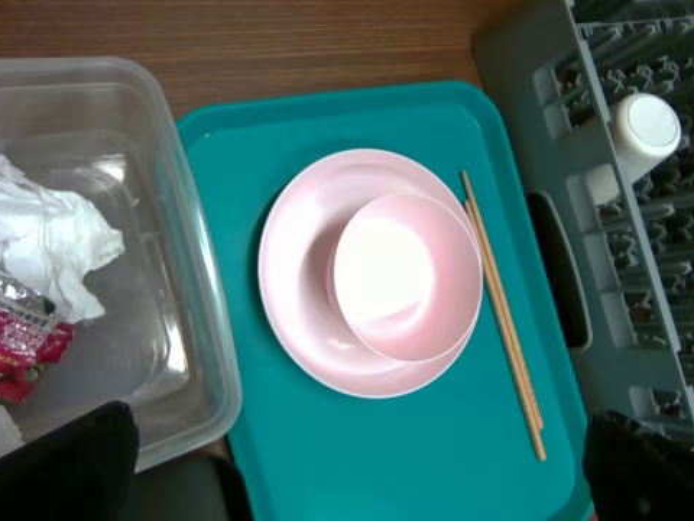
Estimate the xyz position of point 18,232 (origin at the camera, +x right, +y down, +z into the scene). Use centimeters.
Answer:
(-17.6, -1.5, 25.5)

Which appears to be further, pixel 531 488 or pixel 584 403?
pixel 584 403

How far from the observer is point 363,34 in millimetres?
405

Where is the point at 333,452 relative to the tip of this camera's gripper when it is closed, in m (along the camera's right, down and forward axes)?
(-0.012, 0.105, 0.246)

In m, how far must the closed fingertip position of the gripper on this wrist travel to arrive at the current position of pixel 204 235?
0.158

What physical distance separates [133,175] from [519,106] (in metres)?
0.327

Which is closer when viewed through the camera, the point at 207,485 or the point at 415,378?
the point at 207,485

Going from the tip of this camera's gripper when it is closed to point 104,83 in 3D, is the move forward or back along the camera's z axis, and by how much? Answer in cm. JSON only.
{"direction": "forward", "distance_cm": 13.6}

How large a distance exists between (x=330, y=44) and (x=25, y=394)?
12.85 inches

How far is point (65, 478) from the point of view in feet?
0.245

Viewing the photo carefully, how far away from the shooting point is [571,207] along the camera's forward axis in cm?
40.0

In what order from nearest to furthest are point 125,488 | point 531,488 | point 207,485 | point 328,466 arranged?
1. point 125,488
2. point 207,485
3. point 328,466
4. point 531,488

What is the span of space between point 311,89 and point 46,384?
27.5cm

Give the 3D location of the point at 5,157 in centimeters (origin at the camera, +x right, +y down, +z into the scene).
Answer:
(-18.7, -5.7, 26.1)

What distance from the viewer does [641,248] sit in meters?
0.356

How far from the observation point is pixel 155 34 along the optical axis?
0.337m

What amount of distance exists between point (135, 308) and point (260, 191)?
0.117m

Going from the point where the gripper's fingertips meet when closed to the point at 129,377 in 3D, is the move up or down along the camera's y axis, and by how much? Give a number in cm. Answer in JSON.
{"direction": "down", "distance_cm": 3.9}

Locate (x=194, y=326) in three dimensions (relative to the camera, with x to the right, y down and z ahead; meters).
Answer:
(-0.090, 0.039, 0.280)

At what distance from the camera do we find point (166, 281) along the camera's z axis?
1.024 ft

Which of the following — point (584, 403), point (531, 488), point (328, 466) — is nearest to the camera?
point (328, 466)

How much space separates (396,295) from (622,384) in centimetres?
21.9

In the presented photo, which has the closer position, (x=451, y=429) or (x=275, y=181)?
(x=275, y=181)

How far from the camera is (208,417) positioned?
0.235 m

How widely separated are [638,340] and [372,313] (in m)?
0.229

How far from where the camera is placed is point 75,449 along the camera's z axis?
0.254 feet

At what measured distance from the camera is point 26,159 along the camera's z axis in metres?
0.283
